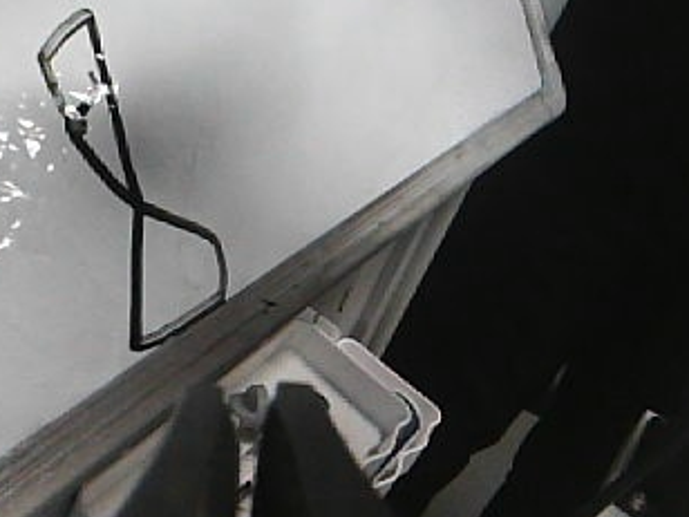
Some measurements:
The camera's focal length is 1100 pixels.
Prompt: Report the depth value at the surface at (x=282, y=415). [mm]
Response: Approx. 104 millimetres

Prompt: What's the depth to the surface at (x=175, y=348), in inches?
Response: Approx. 14.4 inches

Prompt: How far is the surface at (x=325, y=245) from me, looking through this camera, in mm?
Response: Approx. 446 millimetres

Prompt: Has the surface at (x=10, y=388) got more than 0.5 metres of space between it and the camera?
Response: Nope

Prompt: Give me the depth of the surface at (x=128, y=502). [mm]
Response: Approx. 88 millimetres

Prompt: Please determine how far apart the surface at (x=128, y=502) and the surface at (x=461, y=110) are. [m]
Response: Approx. 0.490 metres

